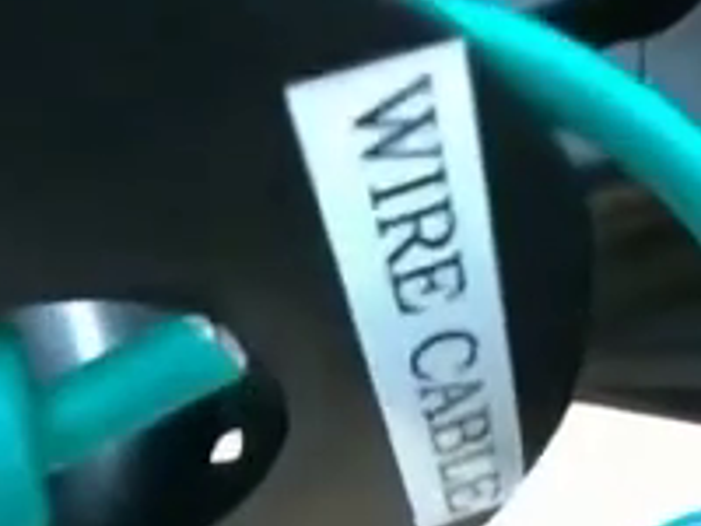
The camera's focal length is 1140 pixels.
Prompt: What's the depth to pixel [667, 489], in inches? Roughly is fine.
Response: 17 inches

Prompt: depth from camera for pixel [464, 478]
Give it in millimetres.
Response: 82 millimetres

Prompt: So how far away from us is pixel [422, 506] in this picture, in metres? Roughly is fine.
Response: 0.08 metres

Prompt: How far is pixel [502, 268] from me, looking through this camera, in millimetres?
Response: 70 millimetres

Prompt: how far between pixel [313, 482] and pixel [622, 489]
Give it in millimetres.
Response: 379 millimetres

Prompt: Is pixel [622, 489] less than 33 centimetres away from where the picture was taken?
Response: no

